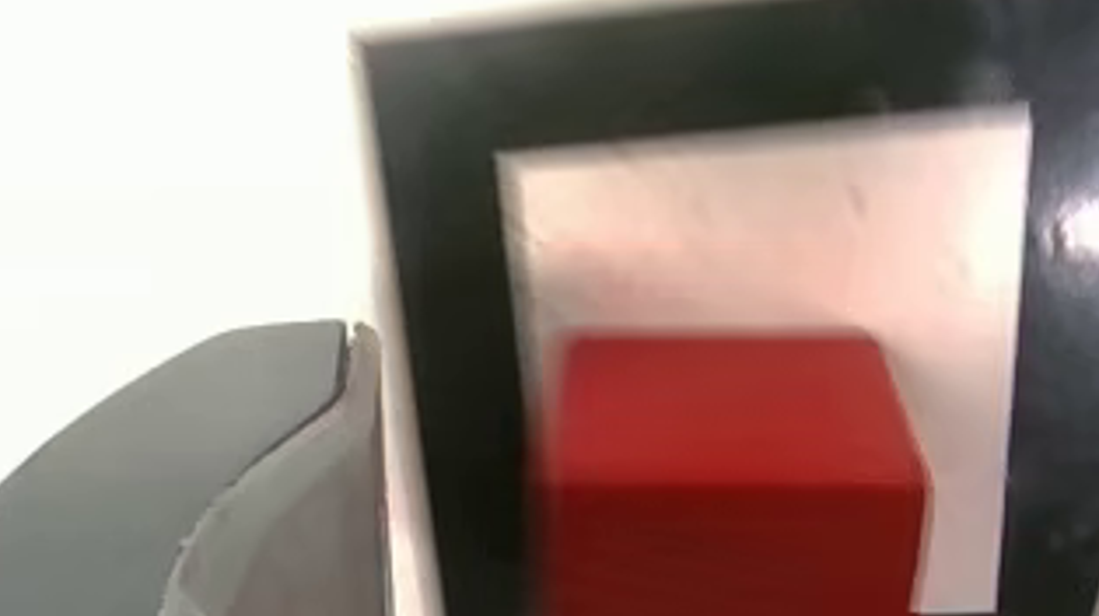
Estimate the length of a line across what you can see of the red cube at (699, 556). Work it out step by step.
Real span ≈ 4.0 cm
Endpoints: (544, 556), (918, 556)
Span in pixels = 918 - 544 = 374 px
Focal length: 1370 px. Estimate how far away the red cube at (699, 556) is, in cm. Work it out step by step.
Depth = focal length * real span / span in pixels = 1370 * 4.0 / 374 = 14.7 cm
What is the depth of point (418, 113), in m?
0.172
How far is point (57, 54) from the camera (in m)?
0.176
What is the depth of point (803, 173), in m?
0.167
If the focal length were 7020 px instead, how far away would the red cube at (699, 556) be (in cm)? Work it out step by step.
Depth = focal length * real span / span in pixels = 7020 * 4.0 / 374 = 75.1 cm
